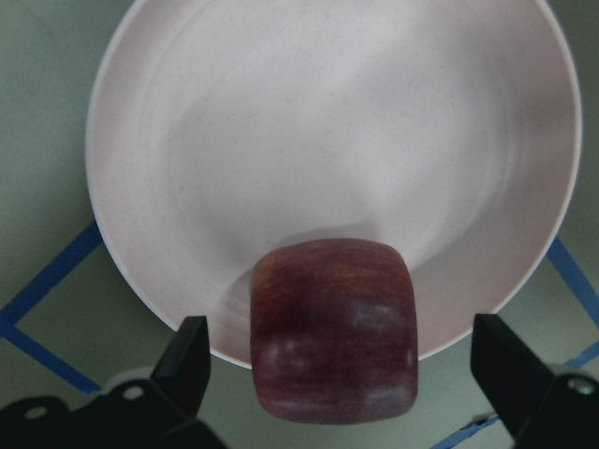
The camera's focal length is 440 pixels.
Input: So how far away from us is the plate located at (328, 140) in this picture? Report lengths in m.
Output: 0.195
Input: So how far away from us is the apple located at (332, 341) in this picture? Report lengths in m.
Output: 0.151
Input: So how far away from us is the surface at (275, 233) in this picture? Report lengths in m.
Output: 0.209
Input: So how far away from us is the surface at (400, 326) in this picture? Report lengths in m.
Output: 0.154
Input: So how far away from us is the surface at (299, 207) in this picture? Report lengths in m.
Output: 0.205
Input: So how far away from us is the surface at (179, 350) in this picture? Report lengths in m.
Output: 0.121
